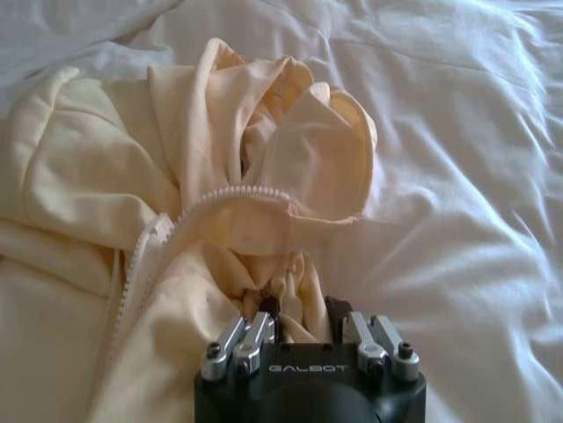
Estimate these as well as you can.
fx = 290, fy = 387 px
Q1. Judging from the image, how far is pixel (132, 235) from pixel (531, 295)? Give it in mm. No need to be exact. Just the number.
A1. 275

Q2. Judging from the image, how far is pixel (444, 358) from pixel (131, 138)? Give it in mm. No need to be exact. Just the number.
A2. 271

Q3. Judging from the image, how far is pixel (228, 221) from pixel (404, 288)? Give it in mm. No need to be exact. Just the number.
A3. 124

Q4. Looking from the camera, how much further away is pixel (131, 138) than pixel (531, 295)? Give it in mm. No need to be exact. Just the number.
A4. 63

